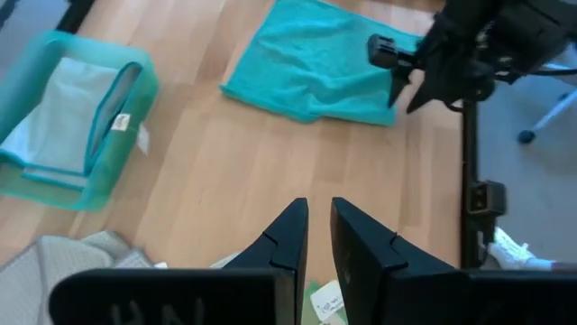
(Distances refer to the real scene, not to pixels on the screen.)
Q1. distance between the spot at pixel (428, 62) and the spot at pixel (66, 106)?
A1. 0.546 meters.

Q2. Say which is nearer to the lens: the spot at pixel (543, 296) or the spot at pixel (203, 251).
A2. The spot at pixel (543, 296).

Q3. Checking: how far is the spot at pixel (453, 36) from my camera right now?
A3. 0.349 meters.

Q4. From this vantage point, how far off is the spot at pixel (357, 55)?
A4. 0.539 meters.

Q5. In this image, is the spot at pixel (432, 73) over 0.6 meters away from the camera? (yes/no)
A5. No.

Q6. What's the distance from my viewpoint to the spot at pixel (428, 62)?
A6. 0.375 meters.

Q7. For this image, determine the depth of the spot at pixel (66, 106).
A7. 0.461 meters.

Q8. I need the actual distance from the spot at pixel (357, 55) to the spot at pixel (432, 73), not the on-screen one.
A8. 0.204 meters.

